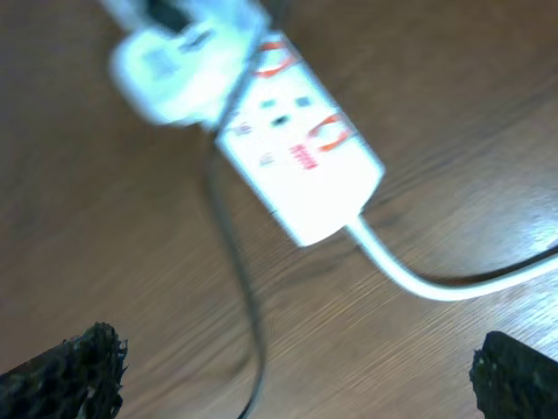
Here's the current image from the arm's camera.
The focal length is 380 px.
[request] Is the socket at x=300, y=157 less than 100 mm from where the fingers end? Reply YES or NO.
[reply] NO
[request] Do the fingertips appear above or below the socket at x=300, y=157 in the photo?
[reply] below
